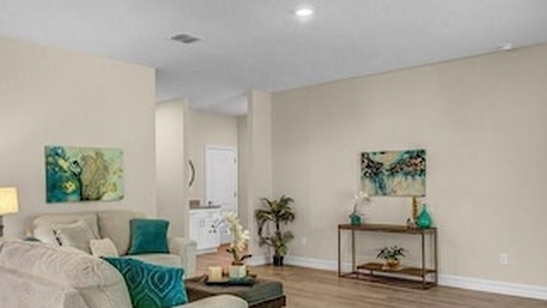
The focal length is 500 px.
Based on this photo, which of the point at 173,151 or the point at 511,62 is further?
the point at 173,151

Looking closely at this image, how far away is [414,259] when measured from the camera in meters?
6.20

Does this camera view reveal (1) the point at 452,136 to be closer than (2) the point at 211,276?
No

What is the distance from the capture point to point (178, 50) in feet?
17.4

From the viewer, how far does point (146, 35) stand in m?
4.75

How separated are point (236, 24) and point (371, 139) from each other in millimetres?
2859

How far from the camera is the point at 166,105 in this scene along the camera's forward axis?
8175 mm

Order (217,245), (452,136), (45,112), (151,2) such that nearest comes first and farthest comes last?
(151,2) < (45,112) < (452,136) < (217,245)

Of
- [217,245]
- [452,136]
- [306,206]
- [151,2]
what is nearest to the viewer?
[151,2]

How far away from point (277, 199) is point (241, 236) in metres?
3.62

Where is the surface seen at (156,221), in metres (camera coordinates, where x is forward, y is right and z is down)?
(5.17, -1.25, 0.72)

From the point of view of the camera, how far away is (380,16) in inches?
171

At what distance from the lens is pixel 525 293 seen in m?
5.31

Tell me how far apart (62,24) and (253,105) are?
11.4 ft

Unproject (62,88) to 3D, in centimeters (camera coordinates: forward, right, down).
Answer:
(515, -222, -68)

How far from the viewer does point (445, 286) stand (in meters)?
5.84

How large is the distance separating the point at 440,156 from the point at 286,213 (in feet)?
7.70

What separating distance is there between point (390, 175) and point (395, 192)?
229mm

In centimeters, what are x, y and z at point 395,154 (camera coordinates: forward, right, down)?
(641, 155, 3)

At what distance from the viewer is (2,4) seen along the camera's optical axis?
3.91m

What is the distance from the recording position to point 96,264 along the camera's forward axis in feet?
6.97

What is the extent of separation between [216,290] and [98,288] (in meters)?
1.80

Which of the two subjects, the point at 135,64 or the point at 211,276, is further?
the point at 135,64
